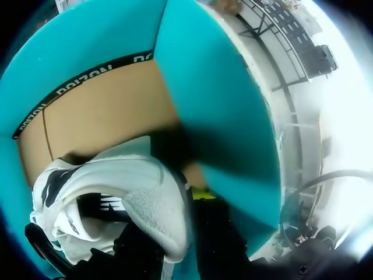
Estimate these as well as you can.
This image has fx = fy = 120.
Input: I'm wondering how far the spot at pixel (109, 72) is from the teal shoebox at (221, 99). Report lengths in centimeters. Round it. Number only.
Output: 19
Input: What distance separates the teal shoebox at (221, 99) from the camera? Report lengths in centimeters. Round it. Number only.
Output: 9
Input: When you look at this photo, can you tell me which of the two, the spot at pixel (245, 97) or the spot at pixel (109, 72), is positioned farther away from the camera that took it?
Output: spot at pixel (109, 72)
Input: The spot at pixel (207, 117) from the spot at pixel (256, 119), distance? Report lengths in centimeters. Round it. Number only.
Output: 6
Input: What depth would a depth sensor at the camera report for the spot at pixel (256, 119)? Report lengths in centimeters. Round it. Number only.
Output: 7
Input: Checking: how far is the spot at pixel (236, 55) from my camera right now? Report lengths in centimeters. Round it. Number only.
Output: 6
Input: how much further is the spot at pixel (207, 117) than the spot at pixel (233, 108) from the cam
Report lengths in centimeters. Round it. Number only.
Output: 4
